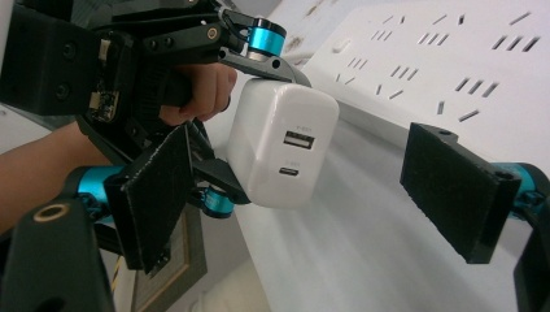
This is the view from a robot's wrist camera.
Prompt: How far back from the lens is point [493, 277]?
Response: It's roughly 0.109 m from the lens.

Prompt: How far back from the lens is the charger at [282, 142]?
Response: It's roughly 0.104 m from the lens.

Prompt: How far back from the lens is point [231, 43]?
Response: It's roughly 0.131 m from the lens.

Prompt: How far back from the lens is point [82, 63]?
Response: It's roughly 0.138 m from the lens.

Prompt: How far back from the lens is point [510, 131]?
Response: It's roughly 0.105 m from the lens.

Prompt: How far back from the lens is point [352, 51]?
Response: It's roughly 0.207 m from the lens.

